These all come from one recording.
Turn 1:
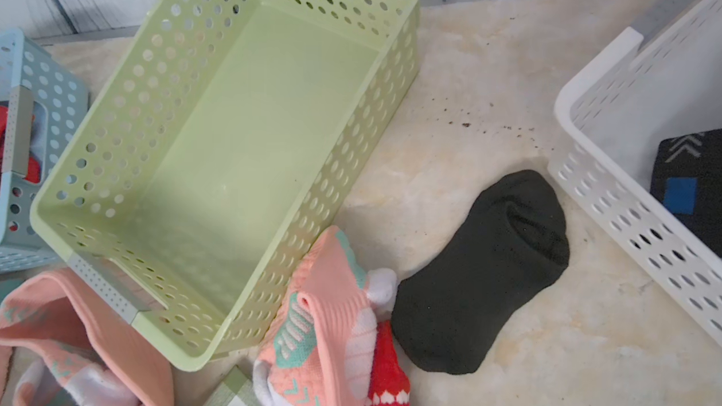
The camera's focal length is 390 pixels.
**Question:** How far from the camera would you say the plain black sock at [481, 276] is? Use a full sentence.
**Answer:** In camera coordinates, the plain black sock at [481, 276] has a depth of 27.7 centimeters.

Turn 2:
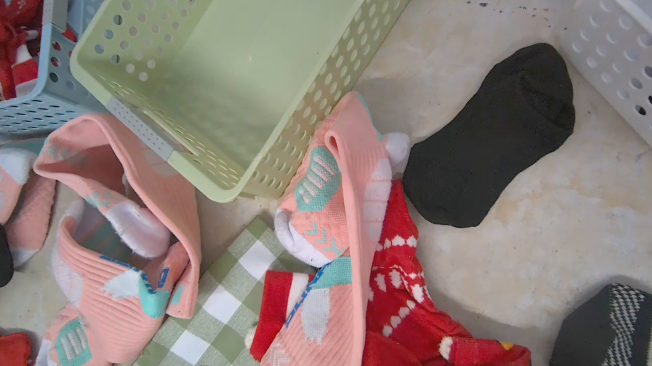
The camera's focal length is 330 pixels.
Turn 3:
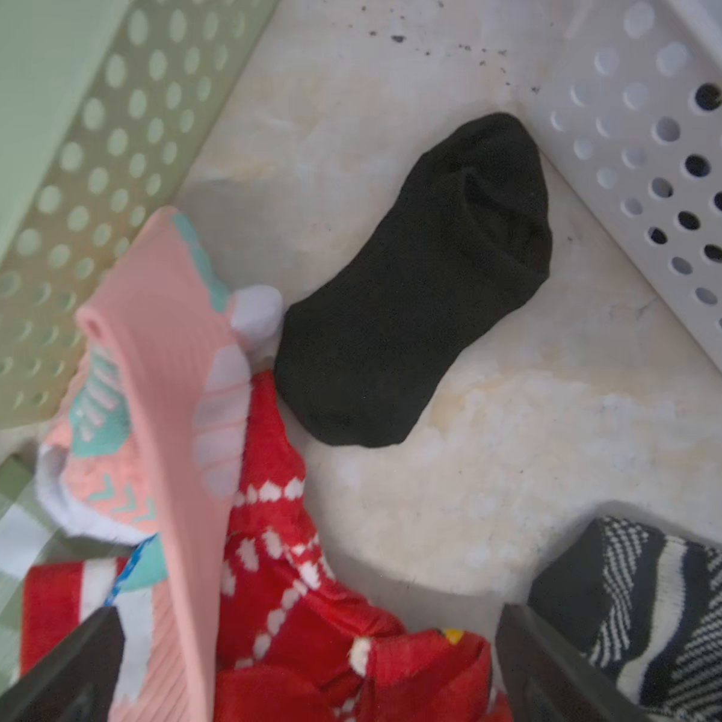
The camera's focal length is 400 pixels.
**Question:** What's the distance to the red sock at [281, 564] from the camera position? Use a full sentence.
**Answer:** The range from the camera to the red sock at [281, 564] is 18.8 centimeters.

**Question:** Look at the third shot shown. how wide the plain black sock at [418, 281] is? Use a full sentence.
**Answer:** In reality, the plain black sock at [418, 281] is 6.6 centimeters wide.

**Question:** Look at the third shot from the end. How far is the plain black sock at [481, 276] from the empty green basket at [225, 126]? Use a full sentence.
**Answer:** From the plain black sock at [481, 276] to the empty green basket at [225, 126] it is 26.4 centimeters.

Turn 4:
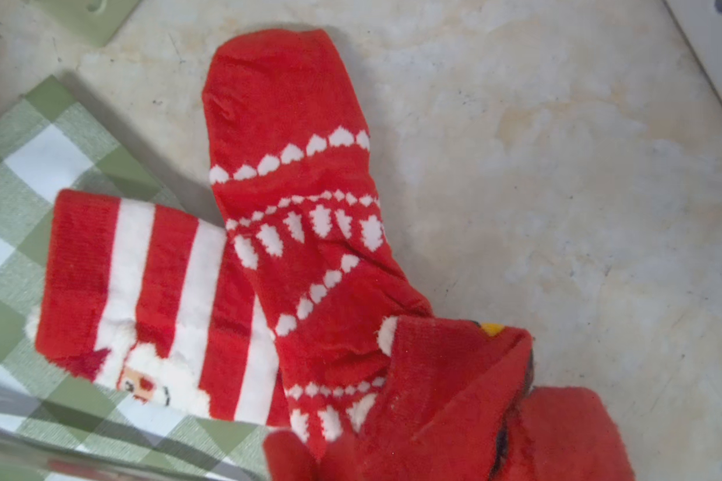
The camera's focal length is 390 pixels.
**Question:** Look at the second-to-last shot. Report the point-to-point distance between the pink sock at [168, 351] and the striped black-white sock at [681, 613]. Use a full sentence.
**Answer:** The striped black-white sock at [681, 613] lies at a distance from the pink sock at [168, 351] of about 23.4 centimeters.

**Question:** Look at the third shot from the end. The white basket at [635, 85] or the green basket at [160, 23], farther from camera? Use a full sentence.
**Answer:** When the white basket at [635, 85] and the green basket at [160, 23] are compared by camera distance, the farther is the green basket.

